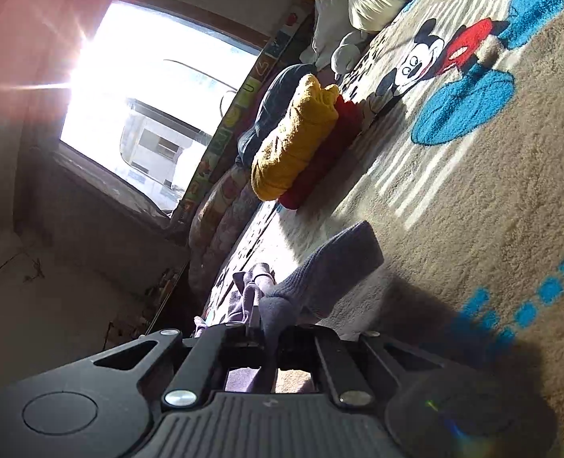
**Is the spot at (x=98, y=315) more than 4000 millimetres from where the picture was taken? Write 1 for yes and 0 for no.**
0

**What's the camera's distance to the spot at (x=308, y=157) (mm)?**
446

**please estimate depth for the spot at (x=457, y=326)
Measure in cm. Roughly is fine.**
11

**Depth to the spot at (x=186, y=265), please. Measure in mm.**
2114

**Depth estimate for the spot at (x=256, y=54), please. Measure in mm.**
1604

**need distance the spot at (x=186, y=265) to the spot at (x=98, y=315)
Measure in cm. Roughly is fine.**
86

